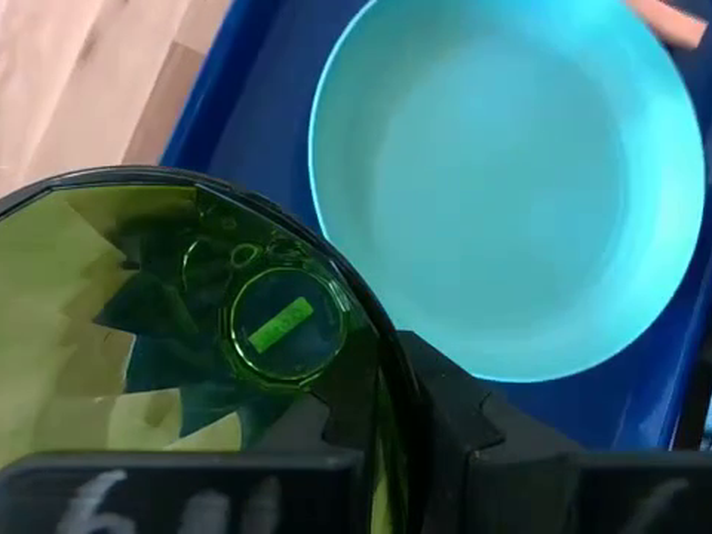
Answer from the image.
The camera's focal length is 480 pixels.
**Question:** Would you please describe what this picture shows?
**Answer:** A round turquoise dish sits on a dark blue tray over a light wooden surface, with a transparent green, dark-rimmed round object and black gripper parts in the foreground.

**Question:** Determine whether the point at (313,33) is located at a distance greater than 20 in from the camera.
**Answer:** No

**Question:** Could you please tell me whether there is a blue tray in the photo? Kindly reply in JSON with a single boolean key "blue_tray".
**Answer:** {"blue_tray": true}

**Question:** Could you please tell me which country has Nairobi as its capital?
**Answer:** Kenya

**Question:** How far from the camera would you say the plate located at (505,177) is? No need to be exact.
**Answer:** 13 in

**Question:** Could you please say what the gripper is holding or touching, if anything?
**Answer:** Possibly a transparent green round object

